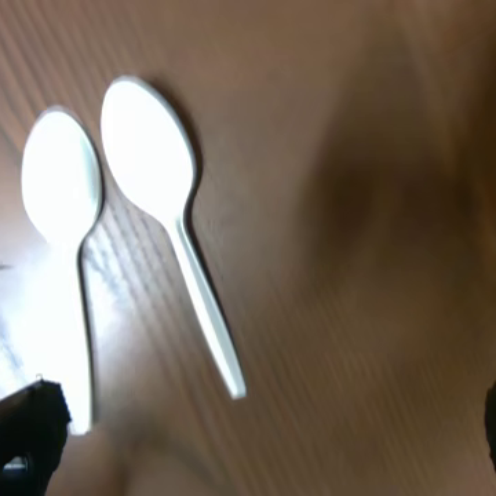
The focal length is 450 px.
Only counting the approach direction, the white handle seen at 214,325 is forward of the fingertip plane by 4.9 inches.
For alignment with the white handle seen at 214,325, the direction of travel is left.
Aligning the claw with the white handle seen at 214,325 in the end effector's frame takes 1.2 inches left and 2.7 inches down.
